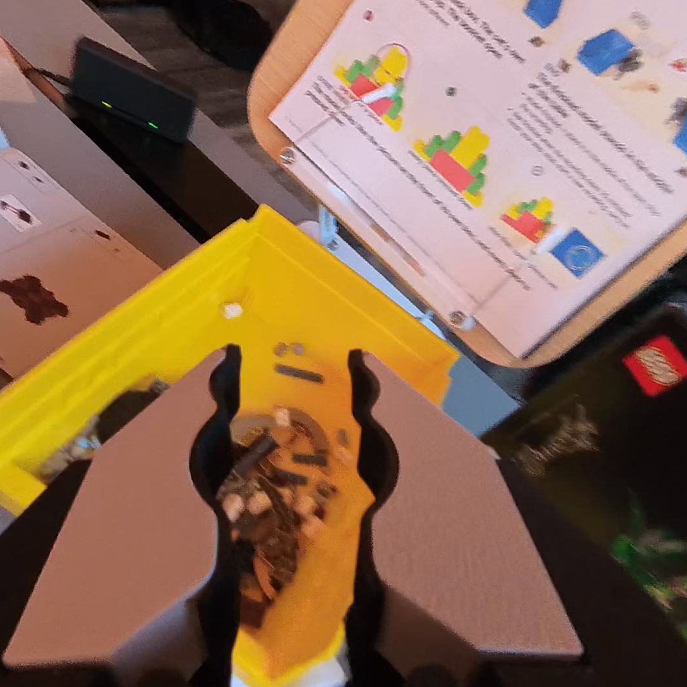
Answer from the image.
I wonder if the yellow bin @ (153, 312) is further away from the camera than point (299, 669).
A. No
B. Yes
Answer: B
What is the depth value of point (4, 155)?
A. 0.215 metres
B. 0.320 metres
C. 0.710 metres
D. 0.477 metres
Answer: D
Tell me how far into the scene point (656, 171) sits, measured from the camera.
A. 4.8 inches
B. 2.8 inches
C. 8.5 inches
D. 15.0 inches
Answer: D
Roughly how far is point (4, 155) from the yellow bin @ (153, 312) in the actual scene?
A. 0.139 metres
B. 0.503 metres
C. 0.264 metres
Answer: C
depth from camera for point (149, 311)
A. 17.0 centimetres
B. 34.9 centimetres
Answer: B
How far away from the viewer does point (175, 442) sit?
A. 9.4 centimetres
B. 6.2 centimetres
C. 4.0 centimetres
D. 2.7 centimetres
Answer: A
